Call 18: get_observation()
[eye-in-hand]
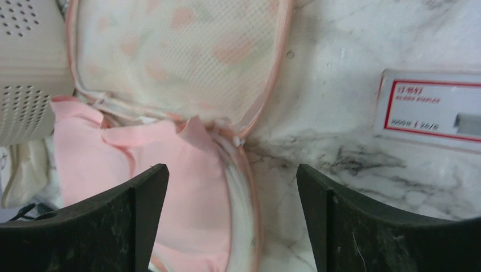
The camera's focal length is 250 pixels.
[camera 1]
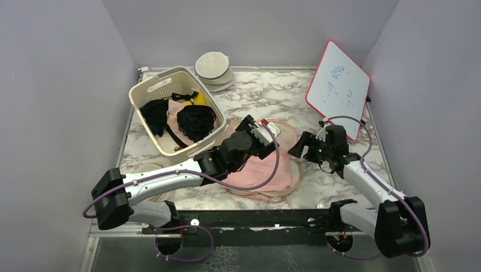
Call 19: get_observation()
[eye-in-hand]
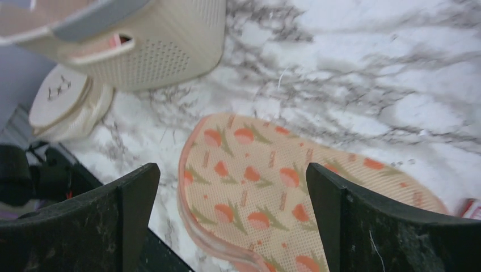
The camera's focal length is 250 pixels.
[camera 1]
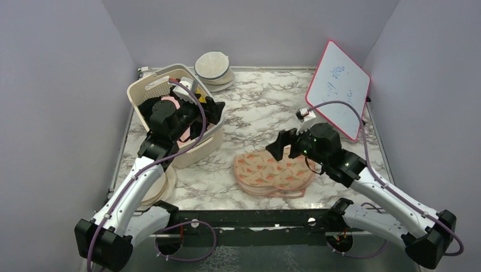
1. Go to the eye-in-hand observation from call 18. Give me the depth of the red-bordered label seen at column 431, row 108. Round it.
12cm
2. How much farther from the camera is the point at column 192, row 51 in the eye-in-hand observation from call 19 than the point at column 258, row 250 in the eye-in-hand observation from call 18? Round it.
15cm
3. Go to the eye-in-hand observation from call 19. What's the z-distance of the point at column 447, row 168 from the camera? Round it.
27cm
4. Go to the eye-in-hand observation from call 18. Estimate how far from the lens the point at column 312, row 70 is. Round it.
17cm
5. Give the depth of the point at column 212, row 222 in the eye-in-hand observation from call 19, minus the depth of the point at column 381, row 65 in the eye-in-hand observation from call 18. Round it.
17cm
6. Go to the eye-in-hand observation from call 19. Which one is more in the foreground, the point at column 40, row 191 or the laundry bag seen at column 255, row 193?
The laundry bag seen at column 255, row 193
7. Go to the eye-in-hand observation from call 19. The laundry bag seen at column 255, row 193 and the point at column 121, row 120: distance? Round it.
31cm
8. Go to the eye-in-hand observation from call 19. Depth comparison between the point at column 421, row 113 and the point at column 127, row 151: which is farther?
The point at column 127, row 151
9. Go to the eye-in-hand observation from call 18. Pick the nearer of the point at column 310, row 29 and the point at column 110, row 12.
The point at column 310, row 29
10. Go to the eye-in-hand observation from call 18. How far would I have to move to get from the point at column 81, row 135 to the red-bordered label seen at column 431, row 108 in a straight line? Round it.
33cm
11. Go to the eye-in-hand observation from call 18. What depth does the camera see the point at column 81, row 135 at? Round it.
28cm
